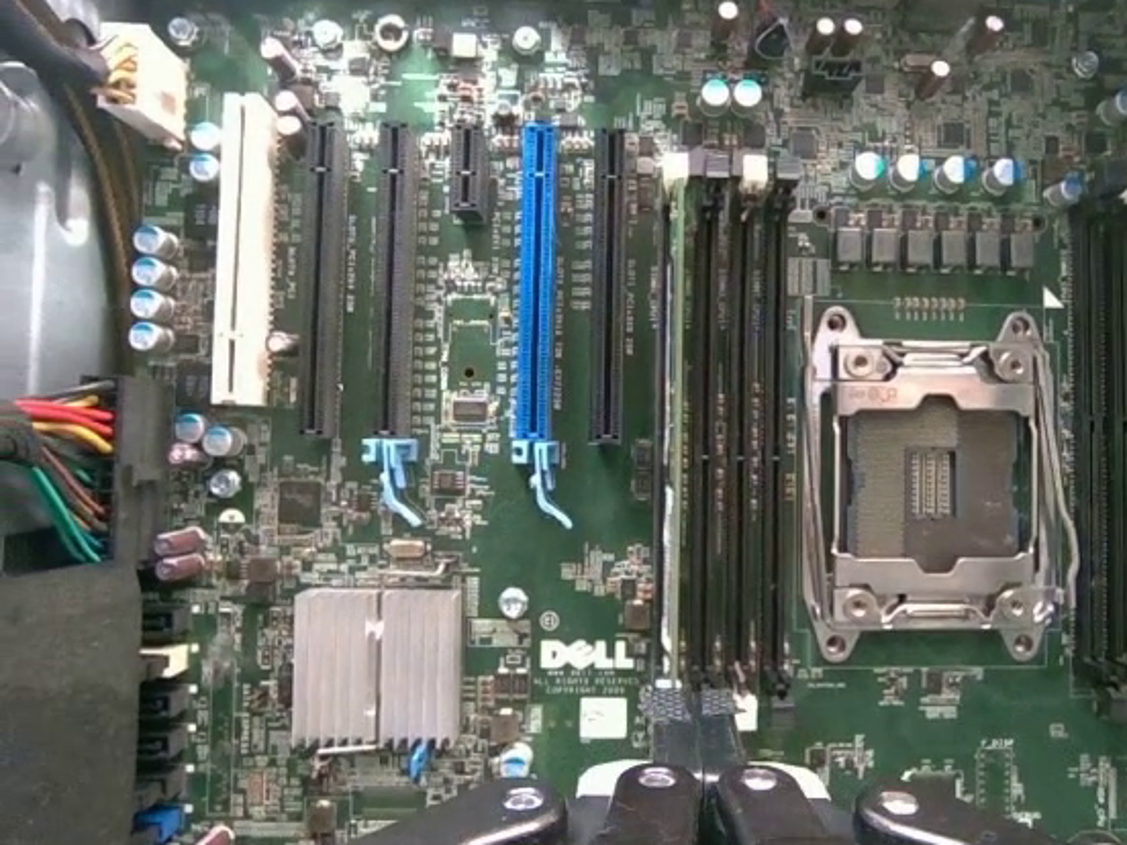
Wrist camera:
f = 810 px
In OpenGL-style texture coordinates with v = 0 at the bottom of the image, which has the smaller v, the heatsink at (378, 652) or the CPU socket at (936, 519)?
The heatsink.

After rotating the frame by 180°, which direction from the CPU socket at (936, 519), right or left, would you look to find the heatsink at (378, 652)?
Right.

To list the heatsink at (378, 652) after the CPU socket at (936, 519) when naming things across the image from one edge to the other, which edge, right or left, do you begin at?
Right.

